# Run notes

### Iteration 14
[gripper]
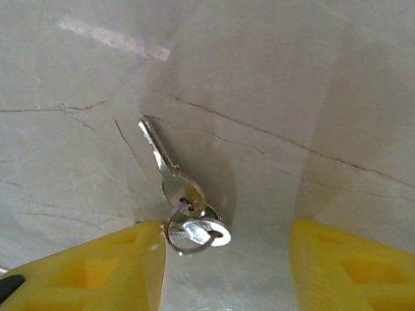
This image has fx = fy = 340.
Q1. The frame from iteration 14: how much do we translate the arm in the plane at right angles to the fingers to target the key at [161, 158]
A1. Getting the TCP in line with the key at [161, 158] takes 1.7 cm left and 2.3 cm up.


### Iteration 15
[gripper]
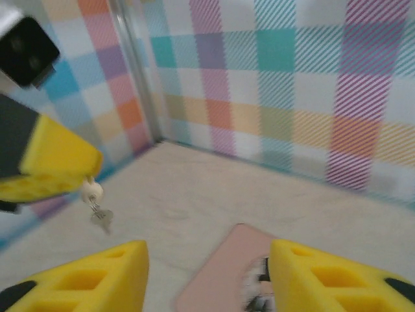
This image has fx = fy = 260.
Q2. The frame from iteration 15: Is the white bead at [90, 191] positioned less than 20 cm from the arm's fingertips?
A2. yes

